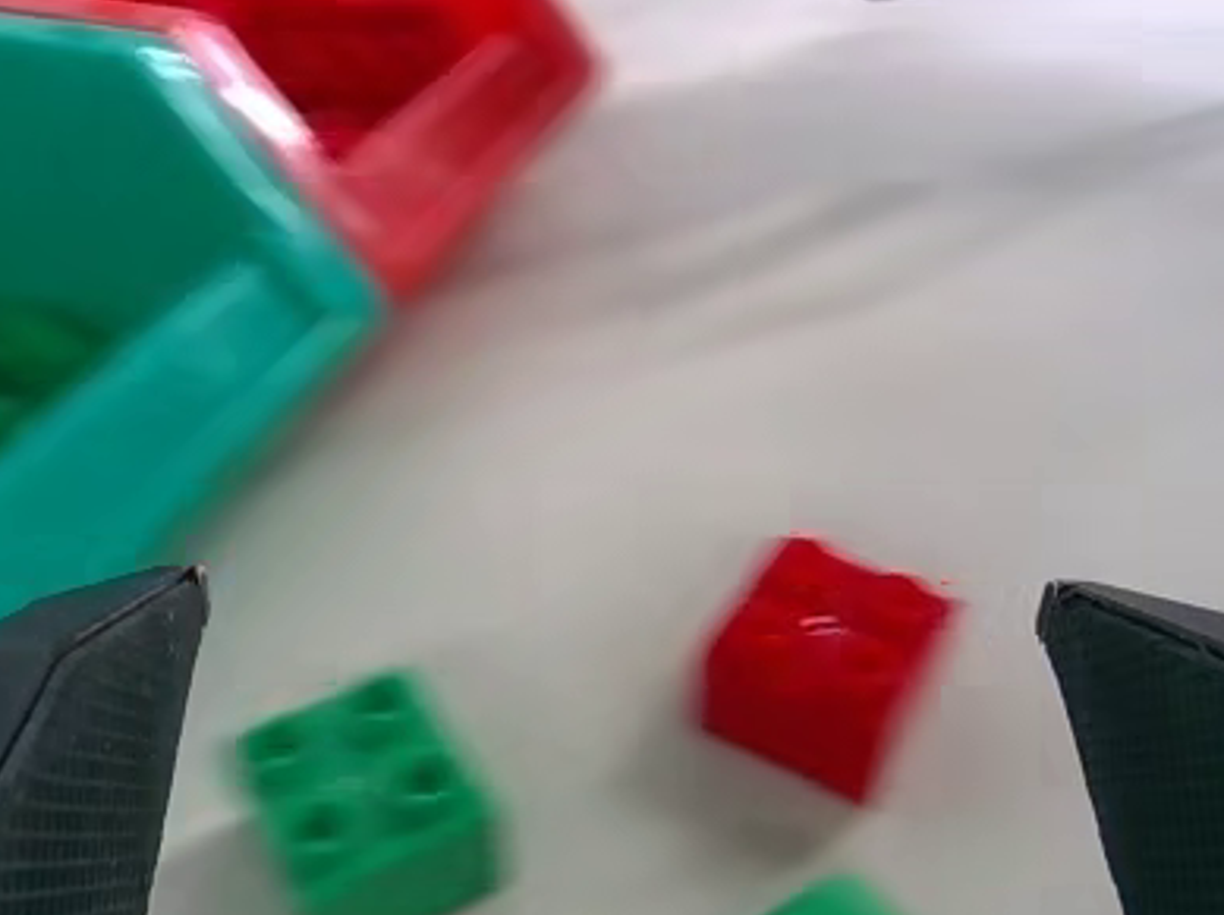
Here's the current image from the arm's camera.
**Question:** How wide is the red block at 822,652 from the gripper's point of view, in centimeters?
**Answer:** 2.9

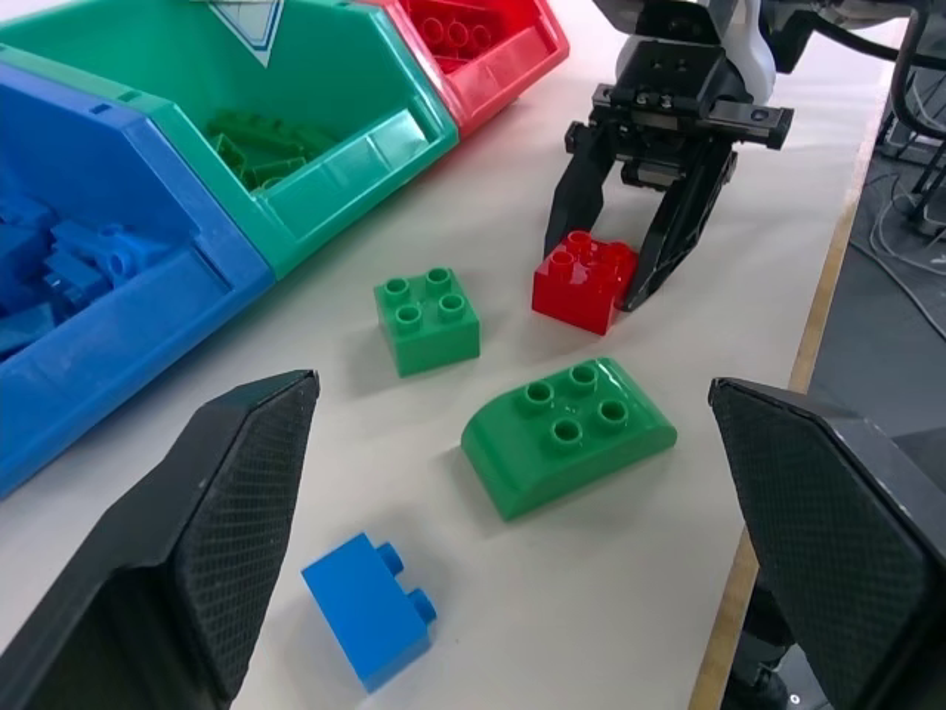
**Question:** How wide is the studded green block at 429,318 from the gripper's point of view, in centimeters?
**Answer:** 3.2

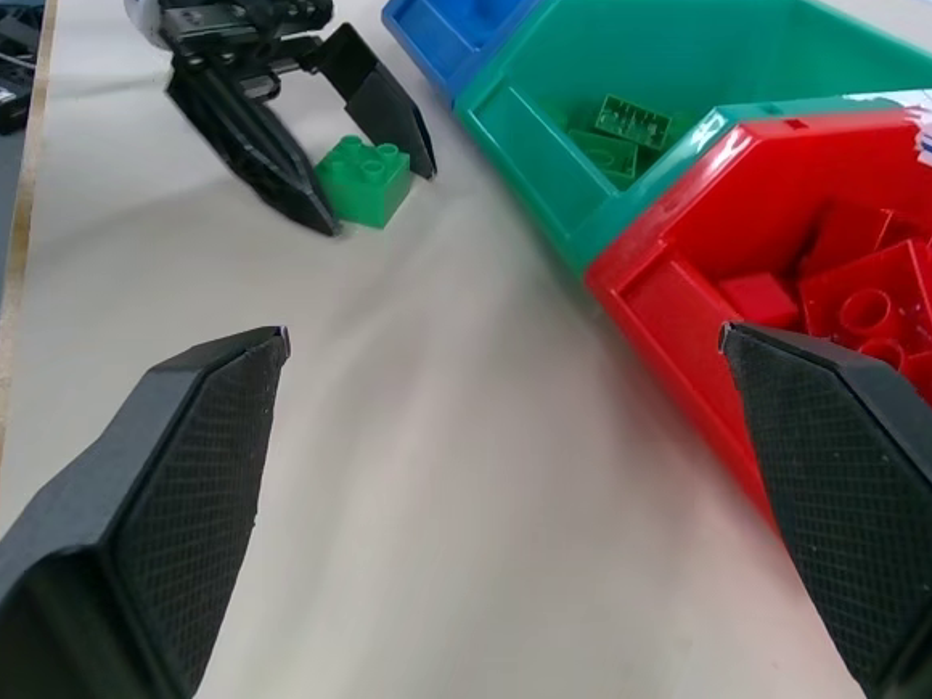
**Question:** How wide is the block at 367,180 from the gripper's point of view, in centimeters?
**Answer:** 3.8

